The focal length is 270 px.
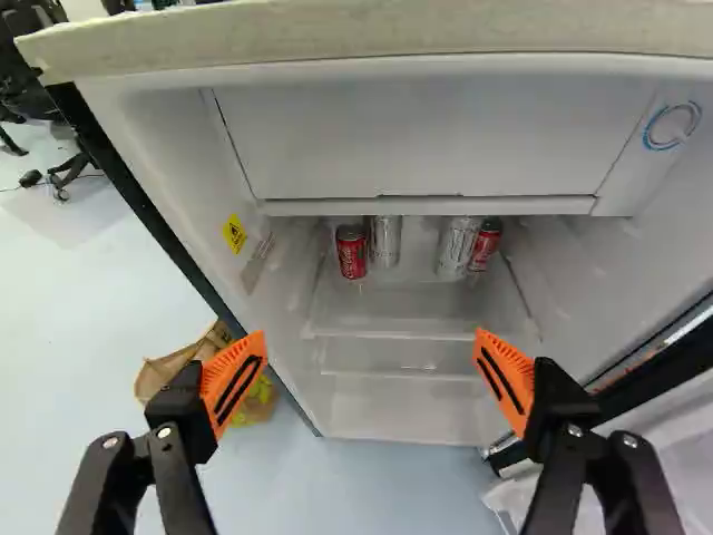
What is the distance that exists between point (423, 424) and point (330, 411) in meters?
0.25

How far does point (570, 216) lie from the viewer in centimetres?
35.0

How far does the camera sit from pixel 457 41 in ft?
0.34

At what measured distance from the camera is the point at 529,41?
0.337 ft

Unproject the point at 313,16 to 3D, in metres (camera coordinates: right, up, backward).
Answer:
(-0.021, 0.101, -0.099)

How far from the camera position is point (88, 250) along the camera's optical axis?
1303 millimetres

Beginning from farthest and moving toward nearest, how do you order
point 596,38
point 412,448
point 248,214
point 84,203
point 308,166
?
1. point 84,203
2. point 412,448
3. point 248,214
4. point 308,166
5. point 596,38

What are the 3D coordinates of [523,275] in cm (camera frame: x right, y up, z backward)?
(28.3, 0.7, -48.4)

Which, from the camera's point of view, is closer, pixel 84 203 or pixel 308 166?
pixel 308 166

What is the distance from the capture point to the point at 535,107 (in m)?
0.19

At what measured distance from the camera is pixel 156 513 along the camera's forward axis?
59.8 centimetres

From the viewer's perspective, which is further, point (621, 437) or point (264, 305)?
point (264, 305)

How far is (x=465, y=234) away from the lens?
426 millimetres

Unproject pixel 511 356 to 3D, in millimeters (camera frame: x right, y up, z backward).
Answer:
(79, -42, -145)

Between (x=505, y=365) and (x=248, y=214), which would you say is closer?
(x=505, y=365)

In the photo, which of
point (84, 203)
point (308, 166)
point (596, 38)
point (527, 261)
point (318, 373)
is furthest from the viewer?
point (84, 203)

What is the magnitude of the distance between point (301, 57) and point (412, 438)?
768mm

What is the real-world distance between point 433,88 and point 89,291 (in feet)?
5.09

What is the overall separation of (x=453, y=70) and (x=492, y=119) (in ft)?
0.34

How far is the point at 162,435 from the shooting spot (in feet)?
0.33

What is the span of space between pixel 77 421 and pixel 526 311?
121.5 cm

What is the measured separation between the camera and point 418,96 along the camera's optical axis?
18.8 cm

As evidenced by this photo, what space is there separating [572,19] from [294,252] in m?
0.37
